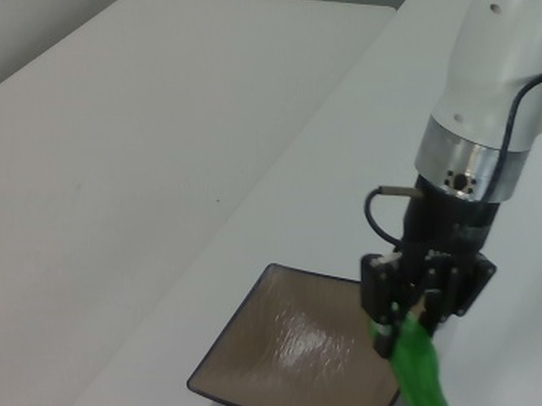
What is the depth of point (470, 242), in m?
0.76
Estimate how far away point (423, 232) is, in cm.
76.1
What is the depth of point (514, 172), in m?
0.73
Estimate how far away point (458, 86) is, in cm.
71.3
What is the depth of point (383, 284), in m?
0.77
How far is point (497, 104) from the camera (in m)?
0.70
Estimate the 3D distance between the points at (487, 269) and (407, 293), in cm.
8.5
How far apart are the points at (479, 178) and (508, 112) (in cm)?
5.8
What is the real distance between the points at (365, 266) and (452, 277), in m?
0.08
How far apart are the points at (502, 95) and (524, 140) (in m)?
0.05
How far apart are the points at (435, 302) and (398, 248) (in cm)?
8.7
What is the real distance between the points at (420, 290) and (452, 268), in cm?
3.4
